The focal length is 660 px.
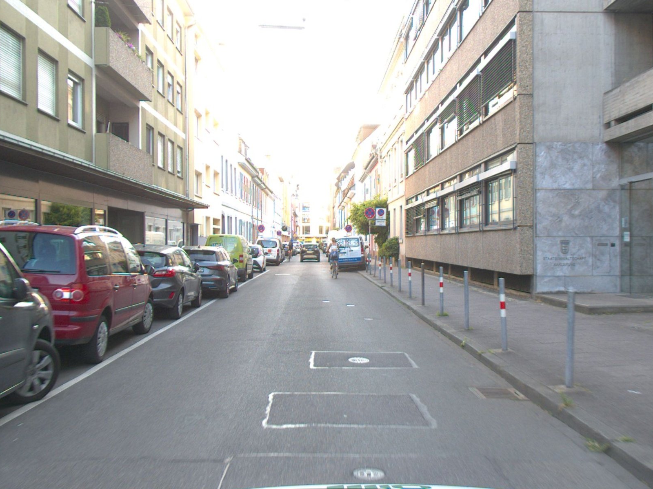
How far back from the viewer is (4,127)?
14.1 metres

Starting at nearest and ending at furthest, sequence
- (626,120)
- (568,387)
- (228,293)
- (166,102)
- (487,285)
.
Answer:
(568,387) < (626,120) < (228,293) < (487,285) < (166,102)

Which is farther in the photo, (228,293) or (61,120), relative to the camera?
(228,293)

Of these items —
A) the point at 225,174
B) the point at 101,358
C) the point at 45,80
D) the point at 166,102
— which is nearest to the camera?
the point at 101,358

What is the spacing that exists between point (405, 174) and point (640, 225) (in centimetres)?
2221

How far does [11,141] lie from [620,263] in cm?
1419

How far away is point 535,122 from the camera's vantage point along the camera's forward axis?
15.9 meters

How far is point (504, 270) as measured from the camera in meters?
17.4

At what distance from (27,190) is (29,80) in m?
2.43

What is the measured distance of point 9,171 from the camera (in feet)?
46.7

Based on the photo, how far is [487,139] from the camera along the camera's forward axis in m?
19.1

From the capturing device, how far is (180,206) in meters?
30.5

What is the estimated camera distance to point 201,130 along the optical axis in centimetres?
3586

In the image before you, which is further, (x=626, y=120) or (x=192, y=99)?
(x=192, y=99)

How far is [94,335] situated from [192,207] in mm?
23185

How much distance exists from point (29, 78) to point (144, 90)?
8.34m

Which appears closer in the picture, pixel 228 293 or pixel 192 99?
pixel 228 293

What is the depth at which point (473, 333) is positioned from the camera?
10893 mm

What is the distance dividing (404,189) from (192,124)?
12.3 m

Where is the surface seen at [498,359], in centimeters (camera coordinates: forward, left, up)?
(853, -224, -143)

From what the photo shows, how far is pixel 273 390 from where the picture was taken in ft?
23.3

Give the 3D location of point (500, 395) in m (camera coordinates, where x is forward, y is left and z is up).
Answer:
(6.98, -1.85, -1.53)

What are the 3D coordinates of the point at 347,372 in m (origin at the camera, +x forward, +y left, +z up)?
(8.14, -0.26, -1.50)
